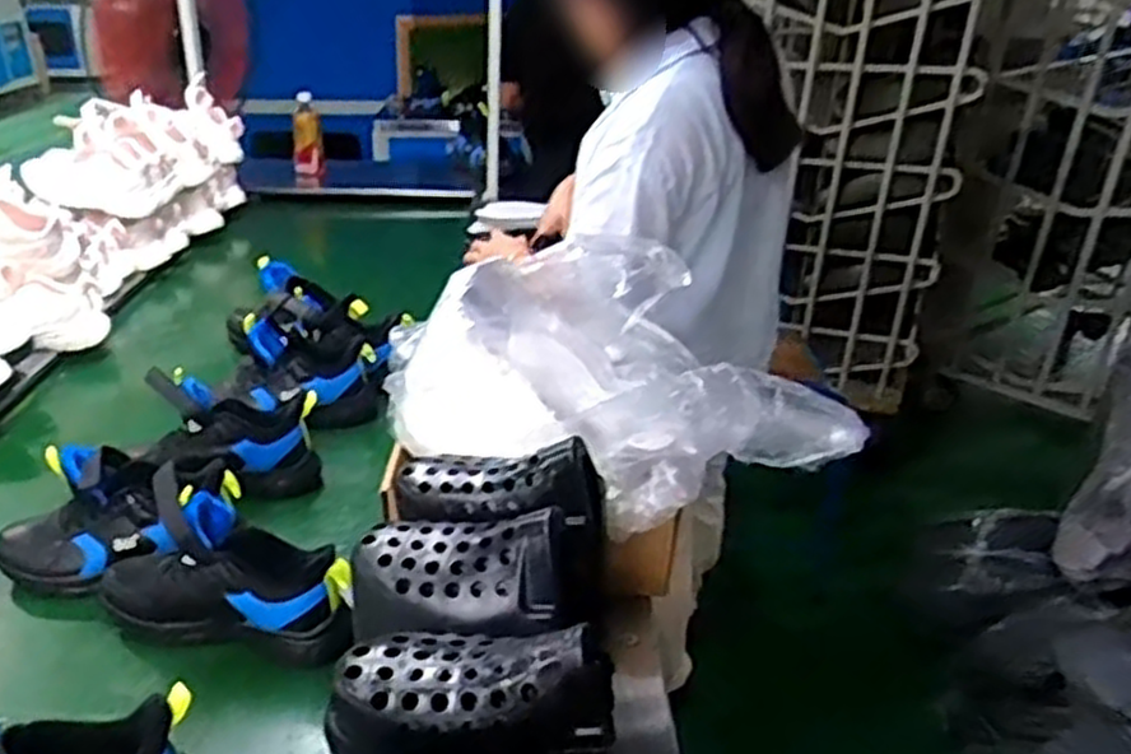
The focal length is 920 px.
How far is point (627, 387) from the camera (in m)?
0.84
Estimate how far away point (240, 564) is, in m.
0.79
